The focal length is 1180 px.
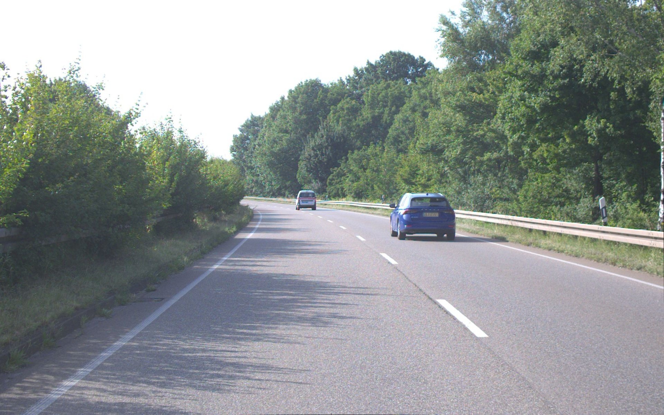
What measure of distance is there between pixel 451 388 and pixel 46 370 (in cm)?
347

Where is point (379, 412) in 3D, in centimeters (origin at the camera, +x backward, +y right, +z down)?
(-825, 35, 145)

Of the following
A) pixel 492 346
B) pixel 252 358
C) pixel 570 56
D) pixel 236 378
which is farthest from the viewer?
pixel 570 56

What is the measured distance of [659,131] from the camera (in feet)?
122

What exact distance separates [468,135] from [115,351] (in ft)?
150

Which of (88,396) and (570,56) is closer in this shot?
(88,396)

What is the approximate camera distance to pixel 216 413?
818cm

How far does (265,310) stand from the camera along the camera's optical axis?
14.9 meters

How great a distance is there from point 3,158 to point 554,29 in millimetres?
26122

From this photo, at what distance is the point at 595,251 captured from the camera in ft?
88.9

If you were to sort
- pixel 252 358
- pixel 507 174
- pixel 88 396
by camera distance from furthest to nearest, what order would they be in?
pixel 507 174
pixel 252 358
pixel 88 396

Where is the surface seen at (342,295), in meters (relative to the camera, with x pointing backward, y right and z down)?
(-17.10, 0.19, 1.33)

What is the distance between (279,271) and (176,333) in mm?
9380

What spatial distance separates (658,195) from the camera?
36.1 meters

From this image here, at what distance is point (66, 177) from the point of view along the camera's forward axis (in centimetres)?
1550

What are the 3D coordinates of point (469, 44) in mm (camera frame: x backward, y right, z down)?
(-57870, 6817, -7708)

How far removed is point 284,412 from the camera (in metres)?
8.22

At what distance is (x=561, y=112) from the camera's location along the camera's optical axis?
38.1 meters

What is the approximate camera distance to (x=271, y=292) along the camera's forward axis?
17.4 m

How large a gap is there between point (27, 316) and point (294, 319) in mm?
3349

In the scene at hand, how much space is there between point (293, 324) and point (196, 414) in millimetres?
5245

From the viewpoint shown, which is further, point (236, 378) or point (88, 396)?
point (236, 378)

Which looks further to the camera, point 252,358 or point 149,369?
point 252,358
